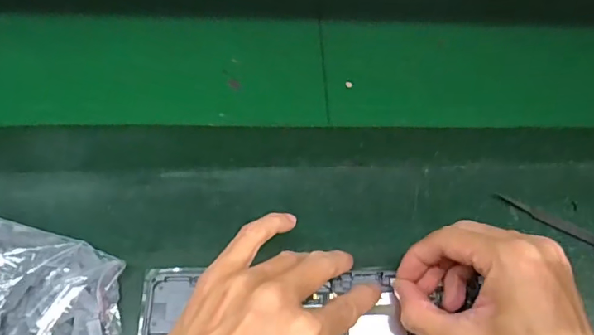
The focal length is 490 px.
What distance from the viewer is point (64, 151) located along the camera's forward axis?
0.389m

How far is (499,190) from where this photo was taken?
0.397m

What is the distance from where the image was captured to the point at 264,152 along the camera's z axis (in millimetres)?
395

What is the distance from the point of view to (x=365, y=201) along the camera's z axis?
38.5 centimetres

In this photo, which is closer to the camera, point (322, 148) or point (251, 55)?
point (322, 148)

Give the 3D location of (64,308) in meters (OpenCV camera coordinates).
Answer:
(-0.145, 0.087, 0.312)

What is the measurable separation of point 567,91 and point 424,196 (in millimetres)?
192

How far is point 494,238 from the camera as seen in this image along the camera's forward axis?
26.6 cm

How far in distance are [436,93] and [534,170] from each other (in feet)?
0.355

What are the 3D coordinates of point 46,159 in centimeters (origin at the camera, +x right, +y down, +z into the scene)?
(-19.4, -0.6, 38.5)

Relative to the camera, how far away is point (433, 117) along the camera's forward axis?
429 millimetres

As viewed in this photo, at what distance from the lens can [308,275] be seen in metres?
0.273

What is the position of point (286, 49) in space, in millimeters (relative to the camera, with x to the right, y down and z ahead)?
(-10, -113, 464)

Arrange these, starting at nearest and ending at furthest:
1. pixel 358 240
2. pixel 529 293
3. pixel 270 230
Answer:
1. pixel 529 293
2. pixel 270 230
3. pixel 358 240

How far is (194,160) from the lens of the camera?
39.0 cm

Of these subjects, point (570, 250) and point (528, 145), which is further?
point (528, 145)

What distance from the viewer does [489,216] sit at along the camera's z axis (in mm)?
387

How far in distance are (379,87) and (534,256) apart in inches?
9.02

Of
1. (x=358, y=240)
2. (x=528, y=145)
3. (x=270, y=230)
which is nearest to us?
(x=270, y=230)

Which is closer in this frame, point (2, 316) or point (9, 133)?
point (2, 316)

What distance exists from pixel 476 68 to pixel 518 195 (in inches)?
5.43

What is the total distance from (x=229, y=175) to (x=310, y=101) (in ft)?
0.344

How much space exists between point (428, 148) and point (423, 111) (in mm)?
39
